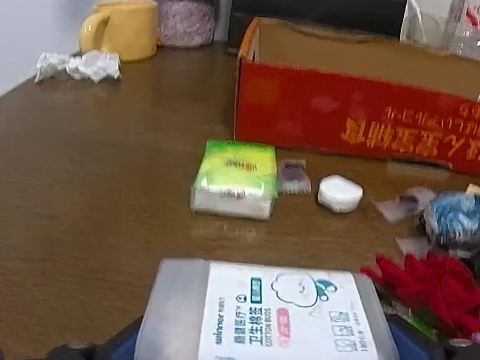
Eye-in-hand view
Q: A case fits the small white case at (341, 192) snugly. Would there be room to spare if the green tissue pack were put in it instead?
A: No.
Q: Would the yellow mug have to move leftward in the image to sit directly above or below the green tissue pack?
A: No.
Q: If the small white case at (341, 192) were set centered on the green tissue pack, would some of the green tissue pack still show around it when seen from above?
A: Yes.
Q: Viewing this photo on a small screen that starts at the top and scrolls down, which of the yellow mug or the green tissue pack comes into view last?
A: The green tissue pack.
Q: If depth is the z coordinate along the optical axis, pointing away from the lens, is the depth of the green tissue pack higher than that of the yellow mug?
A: No.
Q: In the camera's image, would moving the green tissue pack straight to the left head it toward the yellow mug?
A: Yes.
